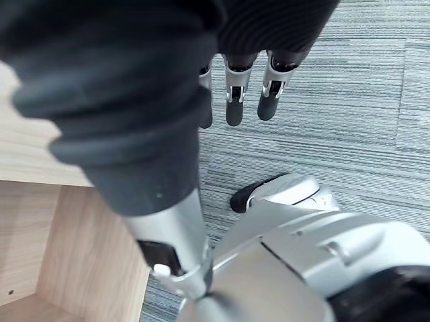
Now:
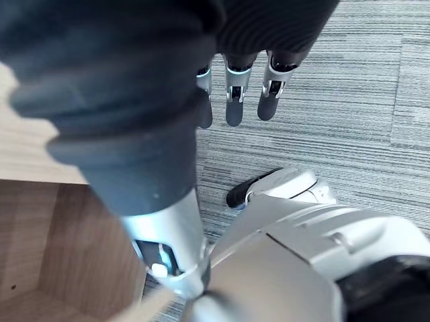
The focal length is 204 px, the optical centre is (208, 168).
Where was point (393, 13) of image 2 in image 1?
[395, 17]
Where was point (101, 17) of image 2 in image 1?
on the gripper
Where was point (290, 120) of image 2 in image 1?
[294, 124]
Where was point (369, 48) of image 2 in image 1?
[373, 52]
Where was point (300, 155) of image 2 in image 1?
[305, 159]
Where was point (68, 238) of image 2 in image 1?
[68, 242]
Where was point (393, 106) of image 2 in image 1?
[398, 109]
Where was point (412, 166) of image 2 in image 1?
[418, 170]
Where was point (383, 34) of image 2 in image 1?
[387, 39]
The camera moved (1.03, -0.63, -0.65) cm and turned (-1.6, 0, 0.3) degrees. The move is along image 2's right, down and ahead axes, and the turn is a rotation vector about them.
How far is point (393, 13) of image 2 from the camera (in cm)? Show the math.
Same point in image 1: (395, 17)
Lens distortion: too large to triangulate
Estimated depth ≈ 53.4 cm
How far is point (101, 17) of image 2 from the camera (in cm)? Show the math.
Same point in image 1: it moves with the camera, so can't triangulate
Estimated depth ≈ 3.7 cm
